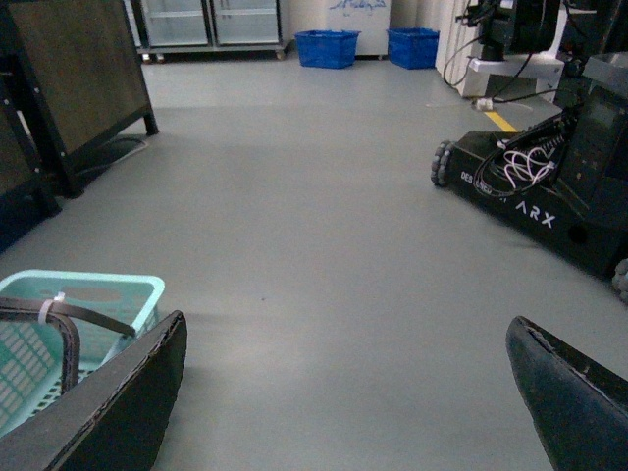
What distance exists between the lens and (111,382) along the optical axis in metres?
0.07

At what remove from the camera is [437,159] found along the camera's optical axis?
132.7 centimetres

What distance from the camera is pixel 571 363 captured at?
79mm

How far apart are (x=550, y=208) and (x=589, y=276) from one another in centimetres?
18.3

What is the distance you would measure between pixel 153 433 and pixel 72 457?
2.5cm

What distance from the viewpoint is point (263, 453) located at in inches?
24.17

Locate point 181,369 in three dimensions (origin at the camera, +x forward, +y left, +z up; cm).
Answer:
(9.6, 3.3, -3.2)

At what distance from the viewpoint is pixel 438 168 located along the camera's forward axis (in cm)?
132.2

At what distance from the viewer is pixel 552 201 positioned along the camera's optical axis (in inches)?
37.91

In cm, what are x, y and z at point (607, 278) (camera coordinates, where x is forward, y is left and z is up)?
(90.8, -69.0, -8.9)

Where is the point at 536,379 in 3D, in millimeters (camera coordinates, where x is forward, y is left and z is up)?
(87, -50, -31)

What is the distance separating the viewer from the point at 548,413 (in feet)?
0.27

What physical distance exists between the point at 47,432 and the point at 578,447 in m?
0.10

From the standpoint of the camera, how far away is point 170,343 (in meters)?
0.09

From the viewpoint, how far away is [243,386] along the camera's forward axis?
716mm
